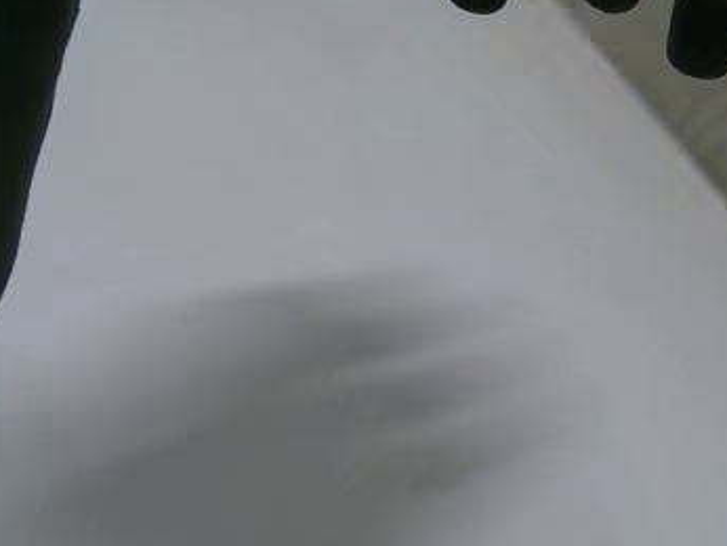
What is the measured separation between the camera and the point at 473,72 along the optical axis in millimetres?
472

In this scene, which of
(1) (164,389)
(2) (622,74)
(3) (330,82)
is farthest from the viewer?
(2) (622,74)

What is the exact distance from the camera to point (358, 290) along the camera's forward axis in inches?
11.20

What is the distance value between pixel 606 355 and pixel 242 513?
0.644ft

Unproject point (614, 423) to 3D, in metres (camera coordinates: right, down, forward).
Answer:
(0.099, 0.059, 0.317)

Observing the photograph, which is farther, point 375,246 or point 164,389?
point 375,246

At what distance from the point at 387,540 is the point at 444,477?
0.034 metres

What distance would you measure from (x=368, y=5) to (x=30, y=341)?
0.991 feet

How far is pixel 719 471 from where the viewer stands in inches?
13.28

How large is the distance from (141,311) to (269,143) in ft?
0.343

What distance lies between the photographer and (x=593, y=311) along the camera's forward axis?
1.197 ft

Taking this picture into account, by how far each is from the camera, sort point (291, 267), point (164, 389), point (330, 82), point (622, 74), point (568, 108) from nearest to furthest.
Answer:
1. point (164, 389)
2. point (291, 267)
3. point (330, 82)
4. point (568, 108)
5. point (622, 74)

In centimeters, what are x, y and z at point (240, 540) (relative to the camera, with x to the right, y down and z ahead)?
(-2.9, 6.4, 20.0)

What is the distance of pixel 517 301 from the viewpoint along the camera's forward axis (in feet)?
1.104

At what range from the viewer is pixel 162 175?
26.9 cm

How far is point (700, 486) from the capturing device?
1.058ft

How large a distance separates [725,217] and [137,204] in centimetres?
46.7

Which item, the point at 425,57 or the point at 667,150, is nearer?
the point at 425,57

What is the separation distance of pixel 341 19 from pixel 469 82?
8.3 cm

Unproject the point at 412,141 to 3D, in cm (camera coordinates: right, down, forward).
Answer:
(2.3, -5.9, 37.5)

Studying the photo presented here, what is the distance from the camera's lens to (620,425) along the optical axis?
319 mm

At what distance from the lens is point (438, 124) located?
401 millimetres

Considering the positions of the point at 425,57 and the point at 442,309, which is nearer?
the point at 442,309
